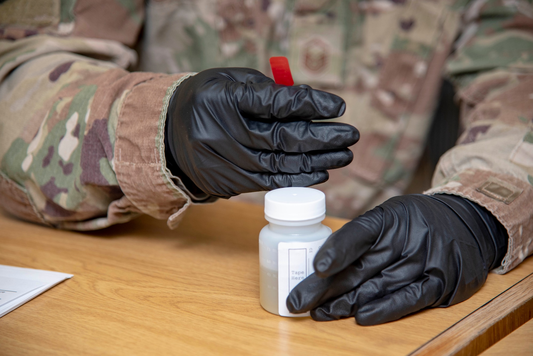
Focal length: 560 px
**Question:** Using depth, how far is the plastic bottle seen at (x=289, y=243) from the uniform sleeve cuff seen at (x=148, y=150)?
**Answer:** about 164 mm

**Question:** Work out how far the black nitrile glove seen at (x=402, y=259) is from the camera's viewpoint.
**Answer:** about 433 mm

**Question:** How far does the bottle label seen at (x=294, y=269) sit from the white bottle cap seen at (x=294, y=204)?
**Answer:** about 50 mm

